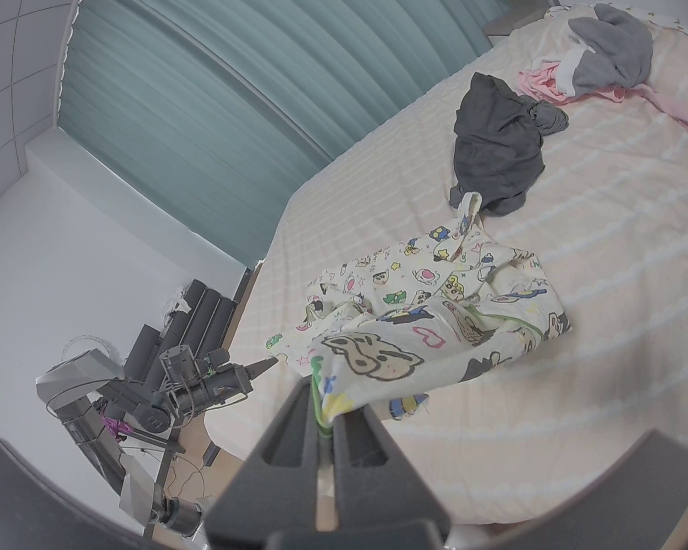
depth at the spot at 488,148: 46.4 cm
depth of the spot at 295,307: 75.0 cm
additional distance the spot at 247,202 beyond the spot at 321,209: 92.1 cm
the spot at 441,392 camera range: 33.1 cm
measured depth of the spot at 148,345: 161.1 cm
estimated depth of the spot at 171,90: 113.0 cm
